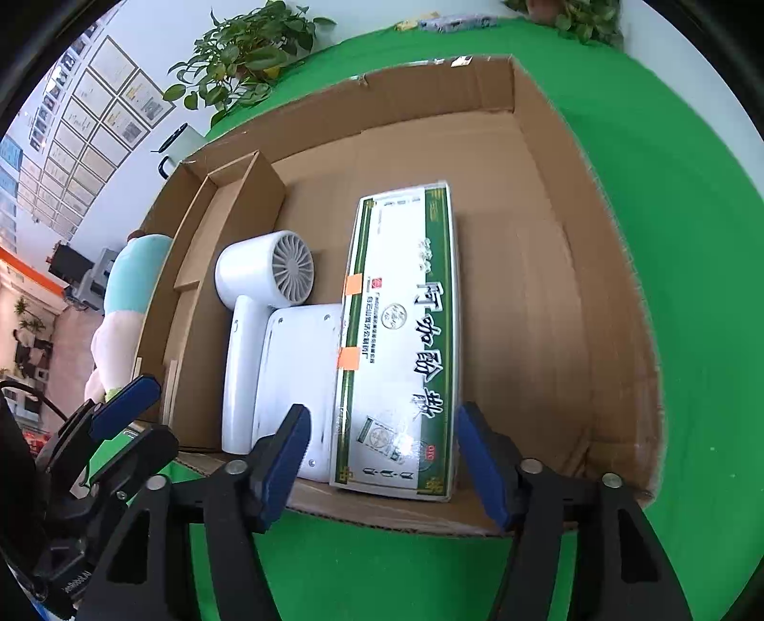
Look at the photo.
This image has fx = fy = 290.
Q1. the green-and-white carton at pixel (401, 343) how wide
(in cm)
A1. Around 5.9 centimeters across.

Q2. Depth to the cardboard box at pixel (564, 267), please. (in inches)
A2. Maybe 6.2 inches.

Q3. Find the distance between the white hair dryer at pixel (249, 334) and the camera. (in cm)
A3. Somewhere near 16.9 centimeters.

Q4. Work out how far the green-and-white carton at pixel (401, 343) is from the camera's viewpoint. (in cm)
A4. Close to 13.8 centimeters.

